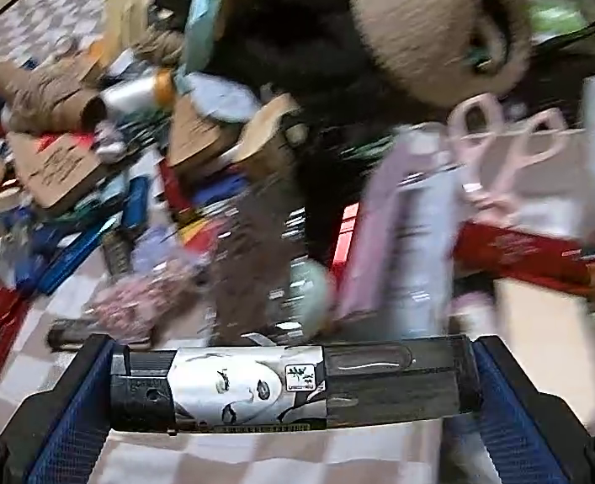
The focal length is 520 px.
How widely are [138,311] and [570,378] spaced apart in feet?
0.787

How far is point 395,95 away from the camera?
1.231ft

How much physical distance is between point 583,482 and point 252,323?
22.1 centimetres

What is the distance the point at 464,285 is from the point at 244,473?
5.57 inches

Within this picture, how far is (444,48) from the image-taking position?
33.4cm

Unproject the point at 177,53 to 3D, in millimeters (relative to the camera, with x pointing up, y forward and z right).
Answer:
(211, 546, -135)

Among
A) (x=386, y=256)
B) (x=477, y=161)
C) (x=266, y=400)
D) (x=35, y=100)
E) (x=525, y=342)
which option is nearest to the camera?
(x=266, y=400)

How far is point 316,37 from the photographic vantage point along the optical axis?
0.402 meters

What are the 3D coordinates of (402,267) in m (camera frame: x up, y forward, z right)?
(-0.013, 0.260, 0.053)

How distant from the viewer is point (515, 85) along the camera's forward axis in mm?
373

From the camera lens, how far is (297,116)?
1.043 feet

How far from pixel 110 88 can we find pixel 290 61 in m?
0.214

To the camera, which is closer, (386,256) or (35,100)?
(386,256)

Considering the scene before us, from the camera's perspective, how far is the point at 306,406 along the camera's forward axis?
0.104 m

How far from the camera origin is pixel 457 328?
21.6 centimetres

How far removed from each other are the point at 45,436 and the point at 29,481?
0.011 m

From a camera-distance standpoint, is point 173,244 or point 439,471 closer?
point 439,471

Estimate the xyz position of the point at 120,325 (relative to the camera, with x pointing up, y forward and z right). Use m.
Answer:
(-0.052, 0.303, -0.108)

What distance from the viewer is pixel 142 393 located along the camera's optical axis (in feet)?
0.336

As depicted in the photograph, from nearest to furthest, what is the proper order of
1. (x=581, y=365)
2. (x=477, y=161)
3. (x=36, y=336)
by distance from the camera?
(x=581, y=365), (x=477, y=161), (x=36, y=336)

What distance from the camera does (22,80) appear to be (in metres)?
0.494

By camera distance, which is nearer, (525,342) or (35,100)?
(525,342)

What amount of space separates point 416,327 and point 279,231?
10.0 cm
